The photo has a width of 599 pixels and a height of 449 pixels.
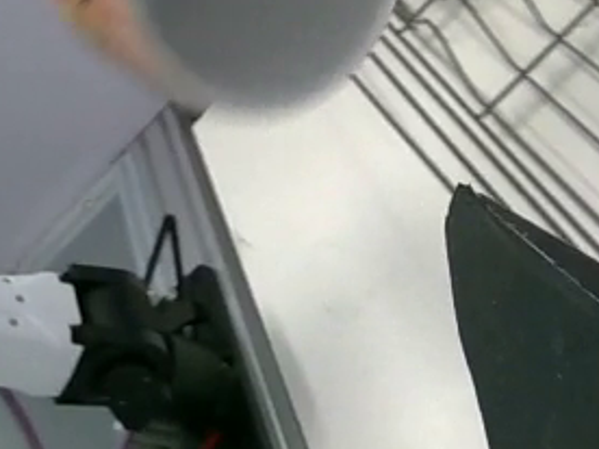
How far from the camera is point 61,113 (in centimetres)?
78.6

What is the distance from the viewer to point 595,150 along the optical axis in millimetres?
512

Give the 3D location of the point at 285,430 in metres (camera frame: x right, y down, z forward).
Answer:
(-0.011, 0.135, 0.592)

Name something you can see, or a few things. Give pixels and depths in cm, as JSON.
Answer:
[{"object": "rack", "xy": [563, 98], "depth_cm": 53.8}]

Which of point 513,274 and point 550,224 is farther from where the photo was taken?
point 550,224

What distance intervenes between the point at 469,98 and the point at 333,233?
0.451 feet

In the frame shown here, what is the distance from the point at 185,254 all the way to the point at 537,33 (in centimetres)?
33.8

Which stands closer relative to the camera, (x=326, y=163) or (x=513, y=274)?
(x=513, y=274)

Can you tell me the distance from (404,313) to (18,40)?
0.41m

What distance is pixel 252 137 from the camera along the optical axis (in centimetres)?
73.1

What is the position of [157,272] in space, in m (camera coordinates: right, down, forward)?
(-0.124, 0.040, 0.749)

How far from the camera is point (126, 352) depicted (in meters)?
0.55

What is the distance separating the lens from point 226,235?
0.71 metres

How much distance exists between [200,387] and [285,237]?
0.13 meters

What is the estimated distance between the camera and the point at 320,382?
59.8cm

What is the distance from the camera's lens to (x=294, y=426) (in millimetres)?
597

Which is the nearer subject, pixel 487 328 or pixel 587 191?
pixel 487 328

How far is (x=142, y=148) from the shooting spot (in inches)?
32.49
